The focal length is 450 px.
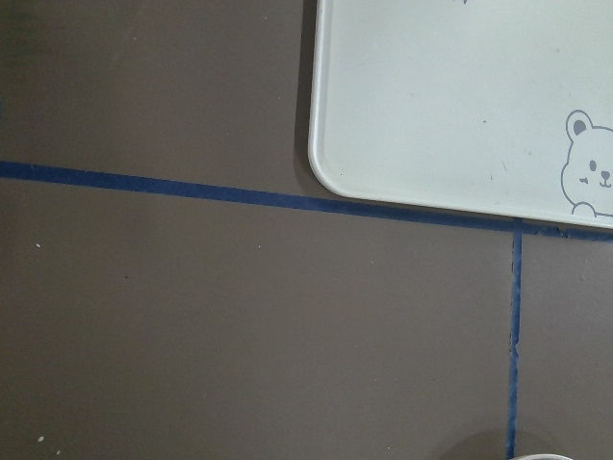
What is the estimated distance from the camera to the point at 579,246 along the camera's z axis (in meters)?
0.420

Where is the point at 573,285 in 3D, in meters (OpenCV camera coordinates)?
(0.248, 0.051, 0.414)

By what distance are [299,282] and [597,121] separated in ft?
1.113

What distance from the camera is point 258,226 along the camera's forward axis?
0.316 meters

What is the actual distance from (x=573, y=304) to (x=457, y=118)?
20.5 centimetres

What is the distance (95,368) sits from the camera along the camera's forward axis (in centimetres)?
27.7

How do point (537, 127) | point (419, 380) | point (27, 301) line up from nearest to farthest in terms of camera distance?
1. point (27, 301)
2. point (419, 380)
3. point (537, 127)

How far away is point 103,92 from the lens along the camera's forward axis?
0.287 m

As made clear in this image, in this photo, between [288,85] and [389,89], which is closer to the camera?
[288,85]

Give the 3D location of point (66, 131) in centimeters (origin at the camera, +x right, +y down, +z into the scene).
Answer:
(-14.9, -6.1, 27.9)

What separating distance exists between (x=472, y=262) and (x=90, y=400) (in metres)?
0.302

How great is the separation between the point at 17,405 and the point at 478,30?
443 mm

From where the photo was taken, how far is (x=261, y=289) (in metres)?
0.315

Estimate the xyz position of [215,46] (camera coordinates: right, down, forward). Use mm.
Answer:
(-64, -128, 313)

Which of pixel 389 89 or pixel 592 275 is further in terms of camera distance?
pixel 592 275

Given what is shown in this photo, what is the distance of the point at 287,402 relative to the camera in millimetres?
317

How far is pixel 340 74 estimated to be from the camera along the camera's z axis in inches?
13.48

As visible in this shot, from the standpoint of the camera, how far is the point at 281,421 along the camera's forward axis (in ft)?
1.032

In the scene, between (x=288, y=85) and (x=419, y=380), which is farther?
(x=419, y=380)

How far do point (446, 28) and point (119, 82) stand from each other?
266mm

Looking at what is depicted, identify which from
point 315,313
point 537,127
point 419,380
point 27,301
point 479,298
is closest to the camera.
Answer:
point 27,301

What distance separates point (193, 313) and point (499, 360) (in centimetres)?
26.0

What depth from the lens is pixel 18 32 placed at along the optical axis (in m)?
0.272
